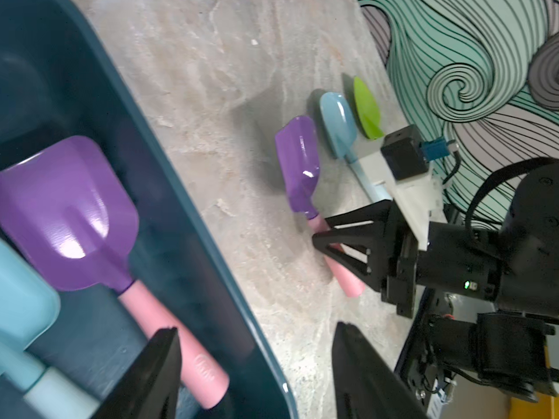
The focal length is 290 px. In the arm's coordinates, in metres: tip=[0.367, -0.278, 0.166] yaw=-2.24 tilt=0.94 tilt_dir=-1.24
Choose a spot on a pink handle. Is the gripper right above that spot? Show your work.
Pink handle: at (203, 375)
Where the gripper would land: (135, 295)
Error right in the image ≈ 0.049 m
Error up in the image ≈ -0.052 m
Image right, in the arm's axes = (cos(yaw), sin(yaw)) = (cos(-2.24), sin(-2.24)) = (-0.620, -0.784)
Image up, in the arm's axes = (-sin(yaw), cos(yaw)) = (0.784, -0.620)
Move = error right * image right + error up * image up = 0.049 * (-0.620, -0.784) + (-0.052) * (0.784, -0.620) = (-0.071, -0.006) m
Target = tip + move = (0.367, -0.278) + (-0.071, -0.006) = (0.296, -0.284) m
Length of the move = sqrt((-0.071)^2 + (-0.006)^2) = 0.071 m
Lined up (within 0.02 m)? 0.071 >= 0.02, so no
